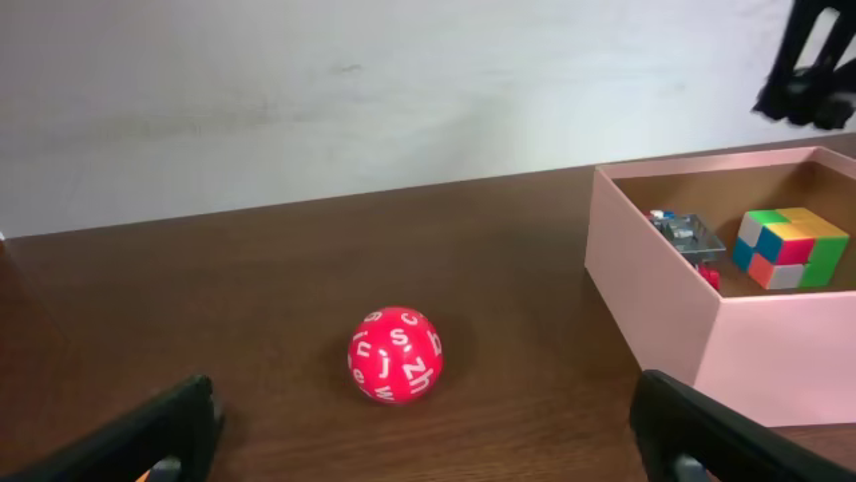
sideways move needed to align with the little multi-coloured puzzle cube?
Estimate: 28.6 cm right.
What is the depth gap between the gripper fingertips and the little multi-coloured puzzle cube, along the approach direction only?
Something like 23.5 cm.
